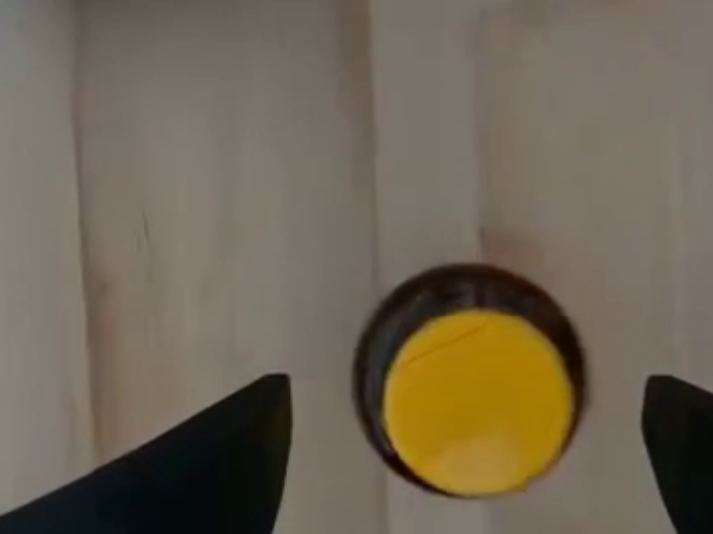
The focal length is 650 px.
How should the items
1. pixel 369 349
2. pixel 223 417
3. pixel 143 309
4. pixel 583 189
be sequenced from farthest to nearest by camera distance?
pixel 143 309 > pixel 583 189 > pixel 369 349 > pixel 223 417

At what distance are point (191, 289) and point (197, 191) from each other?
46 millimetres

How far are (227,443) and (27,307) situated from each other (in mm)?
278

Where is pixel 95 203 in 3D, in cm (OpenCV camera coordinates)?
(-12.1, -2.9, 31.7)

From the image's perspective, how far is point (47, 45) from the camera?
320 millimetres

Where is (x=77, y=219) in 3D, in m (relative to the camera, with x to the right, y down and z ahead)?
(-0.129, -0.022, 0.318)

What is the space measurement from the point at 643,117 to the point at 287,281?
0.18m

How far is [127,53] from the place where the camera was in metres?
0.32

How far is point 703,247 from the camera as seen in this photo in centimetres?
28.3

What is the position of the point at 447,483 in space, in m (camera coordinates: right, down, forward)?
(0.023, 0.055, 0.161)

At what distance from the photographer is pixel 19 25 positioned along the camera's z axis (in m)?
0.32

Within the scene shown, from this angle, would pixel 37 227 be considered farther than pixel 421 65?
Yes

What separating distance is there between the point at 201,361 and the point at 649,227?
0.22 meters

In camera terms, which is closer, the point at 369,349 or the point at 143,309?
the point at 369,349

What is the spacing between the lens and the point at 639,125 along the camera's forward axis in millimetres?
287

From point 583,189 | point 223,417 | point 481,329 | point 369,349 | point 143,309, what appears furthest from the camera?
point 143,309

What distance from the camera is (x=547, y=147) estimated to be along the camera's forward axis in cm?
29.2

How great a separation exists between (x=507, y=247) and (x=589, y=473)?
0.11 m

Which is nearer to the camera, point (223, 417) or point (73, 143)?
point (223, 417)

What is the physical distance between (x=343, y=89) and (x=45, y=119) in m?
0.14

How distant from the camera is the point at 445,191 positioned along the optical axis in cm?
29.7

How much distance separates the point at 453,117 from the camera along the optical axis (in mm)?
297

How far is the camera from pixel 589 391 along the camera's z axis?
0.29 metres
